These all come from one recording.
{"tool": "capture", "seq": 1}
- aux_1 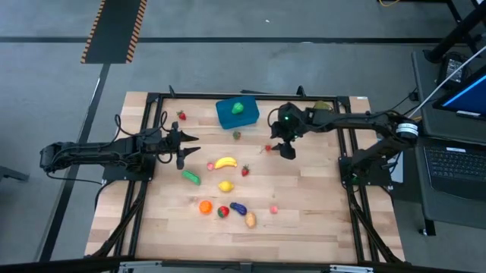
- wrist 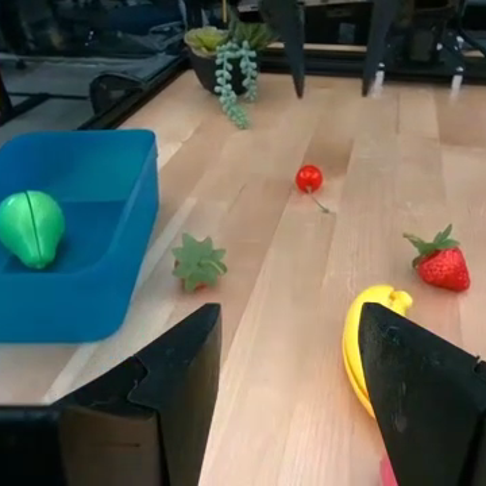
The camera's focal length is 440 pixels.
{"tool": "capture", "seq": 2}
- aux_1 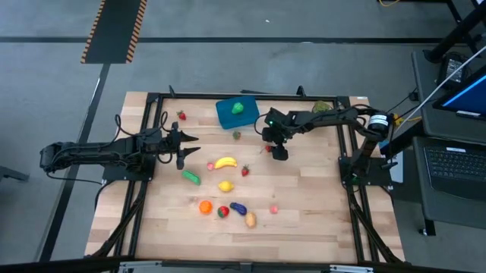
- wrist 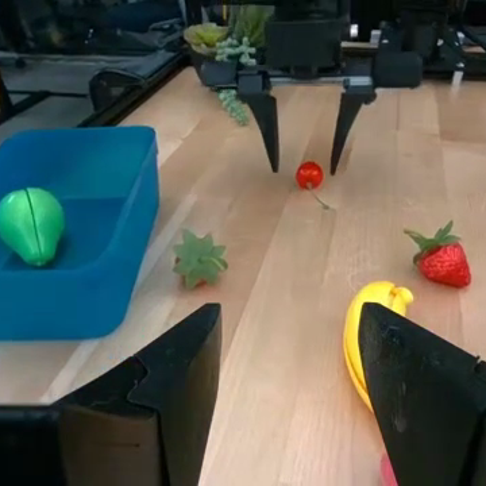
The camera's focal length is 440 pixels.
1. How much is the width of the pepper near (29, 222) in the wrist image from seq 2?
5.0 cm
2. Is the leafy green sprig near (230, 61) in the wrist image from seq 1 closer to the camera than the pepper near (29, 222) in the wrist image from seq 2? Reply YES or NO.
NO
